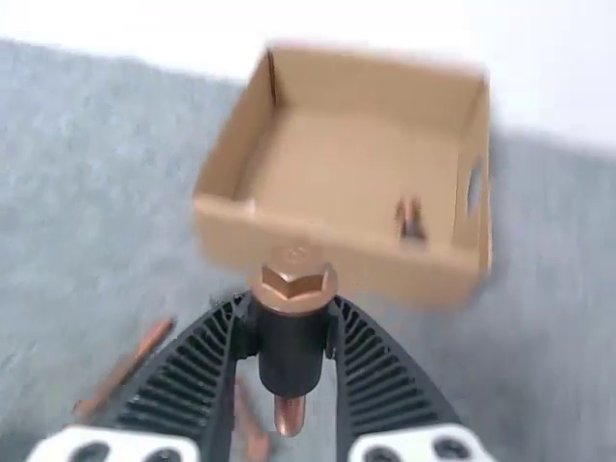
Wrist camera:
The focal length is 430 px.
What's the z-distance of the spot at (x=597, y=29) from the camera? The z-distance from the camera to the spot at (x=597, y=29) is 13.2 inches.
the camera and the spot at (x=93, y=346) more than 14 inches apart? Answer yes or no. no
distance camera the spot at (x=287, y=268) The range from the camera to the spot at (x=287, y=268) is 4.1 inches.
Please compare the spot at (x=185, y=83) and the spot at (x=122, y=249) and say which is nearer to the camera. Between the spot at (x=122, y=249) and the spot at (x=185, y=83), the nearer to the camera turns out to be the spot at (x=122, y=249).
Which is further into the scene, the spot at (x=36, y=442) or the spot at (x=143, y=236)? Between the spot at (x=36, y=442) and the spot at (x=143, y=236), the one lying at greater depth is the spot at (x=143, y=236).
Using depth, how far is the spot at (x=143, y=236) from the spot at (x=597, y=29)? The distance separating the spot at (x=143, y=236) and the spot at (x=597, y=29) is roughly 15.3 inches.
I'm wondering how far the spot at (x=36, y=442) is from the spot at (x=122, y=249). Going straight from the spot at (x=122, y=249) to the spot at (x=36, y=442) covers 5.4 inches.
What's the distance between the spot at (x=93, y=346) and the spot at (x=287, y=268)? As the crow flies, the spot at (x=93, y=346) to the spot at (x=287, y=268) is 9.6 inches.
